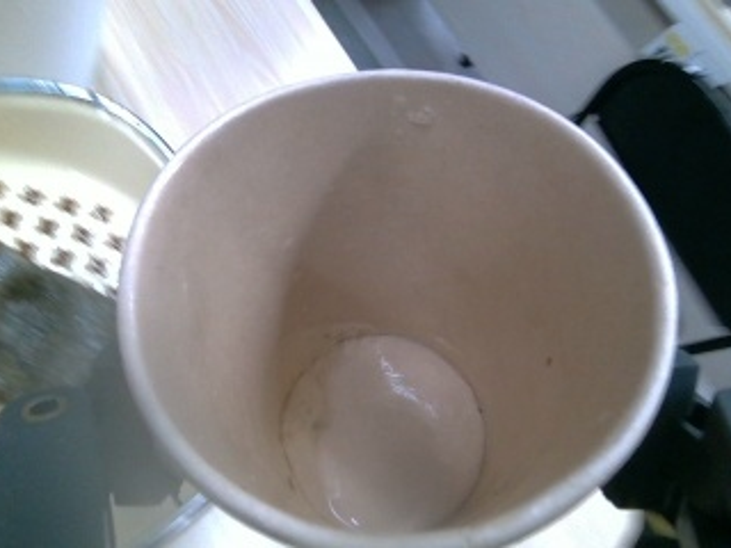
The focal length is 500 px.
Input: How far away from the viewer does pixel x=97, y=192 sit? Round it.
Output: About 7 inches.
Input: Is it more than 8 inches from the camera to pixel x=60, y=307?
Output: No
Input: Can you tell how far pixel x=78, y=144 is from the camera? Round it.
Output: About 6 inches.
